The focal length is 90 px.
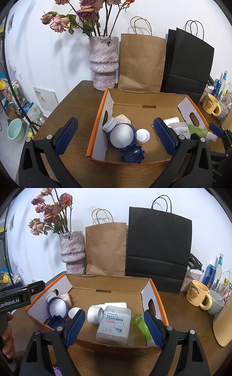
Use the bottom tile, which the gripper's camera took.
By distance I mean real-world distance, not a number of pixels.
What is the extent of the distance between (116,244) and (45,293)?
322 mm

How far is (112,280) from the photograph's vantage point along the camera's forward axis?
0.31 m

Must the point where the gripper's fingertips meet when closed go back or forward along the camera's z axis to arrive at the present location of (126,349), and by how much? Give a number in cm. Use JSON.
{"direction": "back", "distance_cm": 2.1}

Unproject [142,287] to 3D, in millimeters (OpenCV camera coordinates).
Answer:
(99, 6, 304)

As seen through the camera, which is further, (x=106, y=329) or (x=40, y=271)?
(x=40, y=271)

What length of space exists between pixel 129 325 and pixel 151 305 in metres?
0.09

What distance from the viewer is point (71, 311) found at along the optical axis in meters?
0.22

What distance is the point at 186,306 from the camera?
25.0 centimetres

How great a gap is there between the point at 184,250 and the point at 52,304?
0.48m

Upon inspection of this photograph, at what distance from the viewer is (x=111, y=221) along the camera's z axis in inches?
13.66

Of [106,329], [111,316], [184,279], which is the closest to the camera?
[106,329]

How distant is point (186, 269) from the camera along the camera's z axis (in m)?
0.27

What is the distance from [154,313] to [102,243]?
335 millimetres

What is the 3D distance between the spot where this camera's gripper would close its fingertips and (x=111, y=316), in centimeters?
6.0

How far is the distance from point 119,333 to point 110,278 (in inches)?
7.69

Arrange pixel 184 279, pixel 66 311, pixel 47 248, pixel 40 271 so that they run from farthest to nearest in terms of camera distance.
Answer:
pixel 40 271 → pixel 47 248 → pixel 184 279 → pixel 66 311

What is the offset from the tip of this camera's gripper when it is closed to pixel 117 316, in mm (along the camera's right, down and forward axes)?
(5, 29, 53)

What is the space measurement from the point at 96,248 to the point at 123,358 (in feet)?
1.35

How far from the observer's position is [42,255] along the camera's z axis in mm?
545

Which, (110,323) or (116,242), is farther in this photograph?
(116,242)

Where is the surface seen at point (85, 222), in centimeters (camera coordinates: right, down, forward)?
(-15.4, -33.7, 36.6)

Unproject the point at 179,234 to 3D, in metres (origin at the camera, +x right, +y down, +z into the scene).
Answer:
(0.233, -0.186, 0.214)

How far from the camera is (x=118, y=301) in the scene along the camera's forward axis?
0.29 meters

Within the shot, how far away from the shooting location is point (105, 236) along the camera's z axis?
1.117 feet

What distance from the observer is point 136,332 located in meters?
0.19

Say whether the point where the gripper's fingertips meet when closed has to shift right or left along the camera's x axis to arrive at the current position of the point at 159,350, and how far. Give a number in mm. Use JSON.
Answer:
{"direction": "right", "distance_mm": 75}
